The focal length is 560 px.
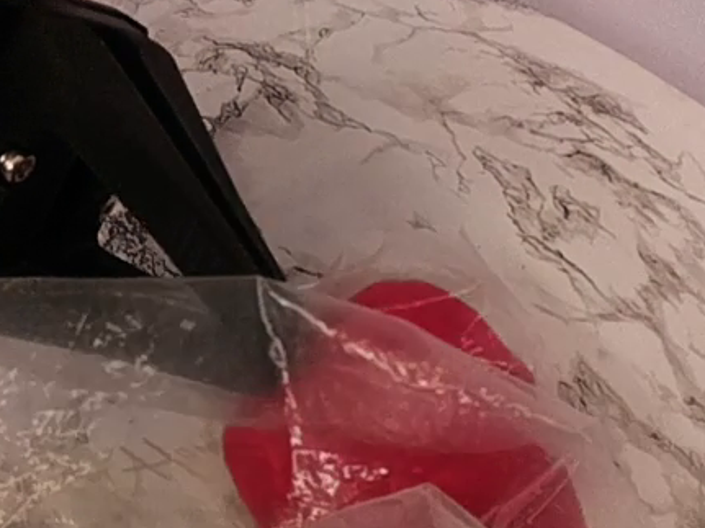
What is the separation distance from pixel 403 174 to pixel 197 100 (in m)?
0.13

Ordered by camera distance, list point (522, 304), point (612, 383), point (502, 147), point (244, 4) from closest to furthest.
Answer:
point (612, 383), point (522, 304), point (502, 147), point (244, 4)

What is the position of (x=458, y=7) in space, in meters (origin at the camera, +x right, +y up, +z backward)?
(0.078, 0.180, -0.366)

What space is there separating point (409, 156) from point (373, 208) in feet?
0.13

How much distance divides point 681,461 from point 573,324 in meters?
0.06

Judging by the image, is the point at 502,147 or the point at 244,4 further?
the point at 244,4

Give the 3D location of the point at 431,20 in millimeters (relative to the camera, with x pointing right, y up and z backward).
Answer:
(55, 162, -352)

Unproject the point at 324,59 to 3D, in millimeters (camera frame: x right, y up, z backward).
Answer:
(-15, 120, -318)

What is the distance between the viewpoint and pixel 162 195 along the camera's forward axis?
0.306ft

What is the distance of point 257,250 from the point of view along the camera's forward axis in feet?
0.36

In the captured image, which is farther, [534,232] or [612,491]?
[534,232]

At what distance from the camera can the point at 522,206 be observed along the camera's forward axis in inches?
9.10

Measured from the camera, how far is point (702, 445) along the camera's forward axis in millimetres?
158

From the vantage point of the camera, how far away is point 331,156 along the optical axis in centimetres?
25.6

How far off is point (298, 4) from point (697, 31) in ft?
0.89

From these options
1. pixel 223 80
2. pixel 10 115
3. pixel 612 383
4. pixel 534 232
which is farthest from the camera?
pixel 223 80

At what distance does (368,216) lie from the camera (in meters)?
0.23

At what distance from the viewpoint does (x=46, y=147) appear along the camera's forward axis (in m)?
0.09

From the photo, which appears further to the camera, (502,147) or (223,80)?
(223,80)

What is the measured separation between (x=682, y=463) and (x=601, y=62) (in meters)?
0.25

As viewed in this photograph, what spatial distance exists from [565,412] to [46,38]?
0.17 metres

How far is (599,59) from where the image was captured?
0.32 metres

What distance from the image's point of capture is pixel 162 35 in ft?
1.17
